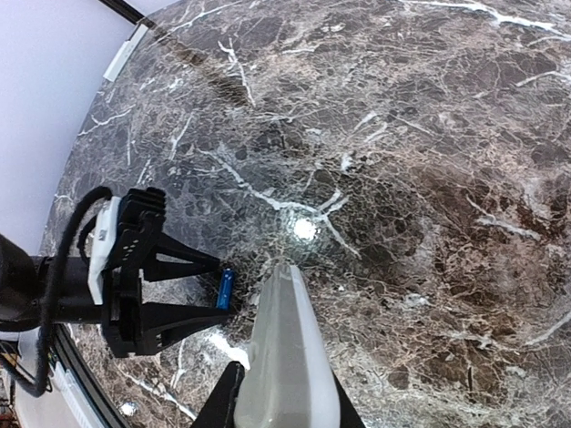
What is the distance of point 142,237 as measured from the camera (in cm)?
16.7

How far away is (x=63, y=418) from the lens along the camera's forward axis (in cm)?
39.9

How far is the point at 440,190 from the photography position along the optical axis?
204mm

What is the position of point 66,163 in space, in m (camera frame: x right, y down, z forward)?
(-0.571, -0.133, 0.668)

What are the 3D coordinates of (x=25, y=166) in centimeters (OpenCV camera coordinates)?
(-64.4, -12.1, 58.4)

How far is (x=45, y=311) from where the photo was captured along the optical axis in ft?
0.58

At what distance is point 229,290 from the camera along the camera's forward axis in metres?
0.27

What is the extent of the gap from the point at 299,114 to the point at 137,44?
0.56m

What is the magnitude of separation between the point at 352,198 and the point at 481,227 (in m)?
0.10

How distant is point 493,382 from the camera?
151mm

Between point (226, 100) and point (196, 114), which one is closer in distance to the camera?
point (226, 100)

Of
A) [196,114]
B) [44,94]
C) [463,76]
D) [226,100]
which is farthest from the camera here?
[44,94]

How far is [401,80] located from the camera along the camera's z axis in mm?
241

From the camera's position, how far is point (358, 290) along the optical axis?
0.22 meters

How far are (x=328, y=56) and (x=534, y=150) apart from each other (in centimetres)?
21.1

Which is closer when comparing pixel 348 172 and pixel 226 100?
pixel 348 172

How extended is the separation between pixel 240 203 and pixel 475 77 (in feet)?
0.79

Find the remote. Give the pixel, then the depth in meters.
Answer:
(285, 351), 0.067 meters
